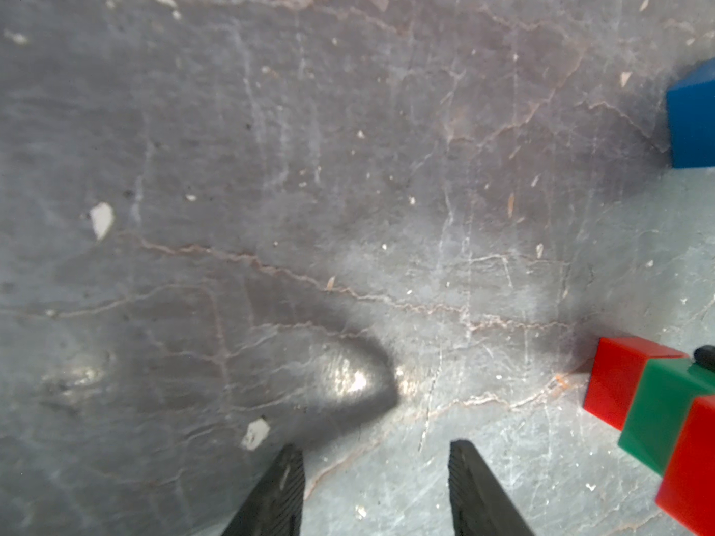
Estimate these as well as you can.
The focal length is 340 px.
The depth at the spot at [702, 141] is 12.8 cm.
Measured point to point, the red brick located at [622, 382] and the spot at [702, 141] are 9.5 cm apart.
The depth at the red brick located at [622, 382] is 13.2 cm.
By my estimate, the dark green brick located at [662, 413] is 11.1 cm from the camera.
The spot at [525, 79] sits 10.4 cm from the camera.
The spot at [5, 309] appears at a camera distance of 6.8 cm.
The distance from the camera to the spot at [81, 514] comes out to 7.9 cm.
